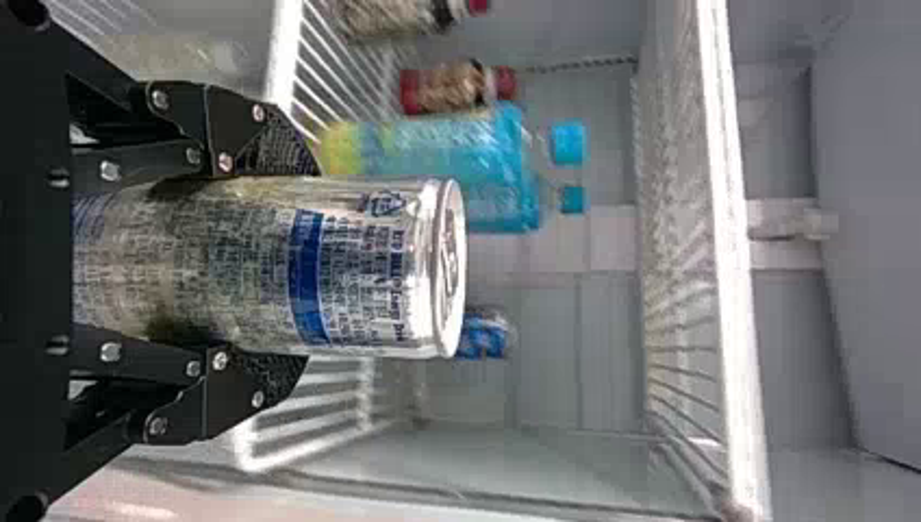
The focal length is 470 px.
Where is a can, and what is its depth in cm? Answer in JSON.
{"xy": [279, 266], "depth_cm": 11.9}
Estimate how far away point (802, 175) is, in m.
0.552
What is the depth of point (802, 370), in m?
0.513
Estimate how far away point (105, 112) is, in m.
0.107
